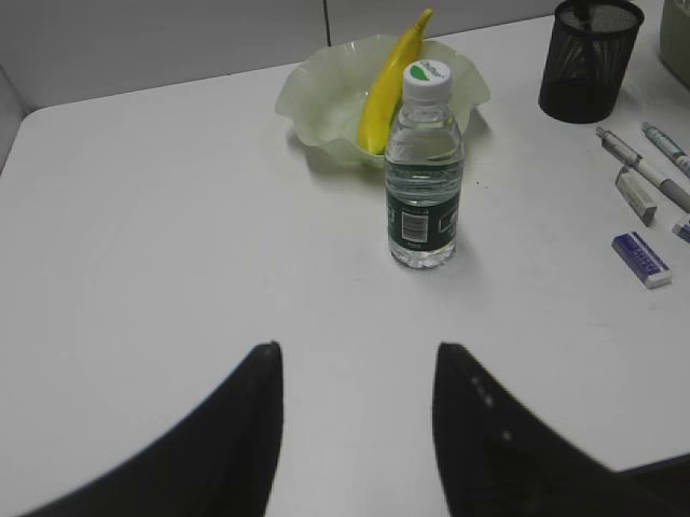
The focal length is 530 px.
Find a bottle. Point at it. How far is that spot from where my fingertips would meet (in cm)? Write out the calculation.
Where the fingertips would meet: pixel (357, 393), depth ≈ 12.0 cm
Bottle: pixel (423, 172), depth ≈ 37.6 cm
Forward = object depth − fingertip depth = 37.6 − 12.0 = 25.6 cm
Right of the fingertips ≈ 5.2 cm
Down from the fingertips ≈ -8.1 cm
Straight-line distance = √(forward² + right² + down²) = √(25.6² + 5.2² + (-8.1)²) = 27.3 cm
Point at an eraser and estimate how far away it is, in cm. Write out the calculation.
Location: (642, 260)
Edges: (621, 235), (663, 284)
Apparent size = √((663 − 621)² + (284 − 235)²) = 65 px
Physical size ≈ 5.1 cm
Depth = focal length × physical size ÷ apparent size = 530 × 5.1 ÷ 65 = 41.6 cm
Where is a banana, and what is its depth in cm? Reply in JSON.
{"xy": [391, 77], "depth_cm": 56.9}
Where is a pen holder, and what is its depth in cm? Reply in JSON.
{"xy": [588, 58], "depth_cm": 52.1}
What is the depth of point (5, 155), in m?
0.611
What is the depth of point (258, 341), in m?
0.417
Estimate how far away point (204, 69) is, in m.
0.682
